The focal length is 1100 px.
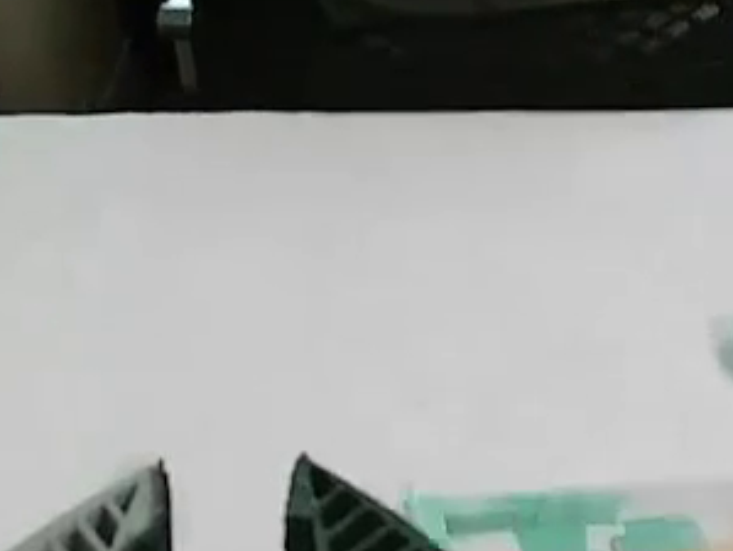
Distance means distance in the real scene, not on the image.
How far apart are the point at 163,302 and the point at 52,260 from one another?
0.06 meters

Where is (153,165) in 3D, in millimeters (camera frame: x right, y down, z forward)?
(-93, -48, 476)

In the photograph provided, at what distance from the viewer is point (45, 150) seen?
49.3 cm

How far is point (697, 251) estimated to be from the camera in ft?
1.32

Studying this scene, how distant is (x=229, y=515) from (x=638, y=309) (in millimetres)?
153

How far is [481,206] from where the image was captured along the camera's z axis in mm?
431

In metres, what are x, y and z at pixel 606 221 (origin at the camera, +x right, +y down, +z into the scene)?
(0.087, -0.020, 0.419)

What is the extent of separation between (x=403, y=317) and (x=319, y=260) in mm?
46

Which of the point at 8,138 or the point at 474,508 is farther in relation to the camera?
the point at 8,138

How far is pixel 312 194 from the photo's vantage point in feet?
1.47

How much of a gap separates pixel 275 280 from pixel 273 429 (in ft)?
0.25

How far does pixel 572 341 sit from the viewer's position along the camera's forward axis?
0.37 m

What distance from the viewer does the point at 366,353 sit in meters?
0.37

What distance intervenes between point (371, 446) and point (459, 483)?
3.0cm

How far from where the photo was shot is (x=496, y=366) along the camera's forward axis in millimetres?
366

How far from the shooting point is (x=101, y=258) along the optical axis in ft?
1.40

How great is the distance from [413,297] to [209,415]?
0.09 meters

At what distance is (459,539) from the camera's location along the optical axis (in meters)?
0.32

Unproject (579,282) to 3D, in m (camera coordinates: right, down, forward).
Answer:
(0.073, 0.003, 0.394)
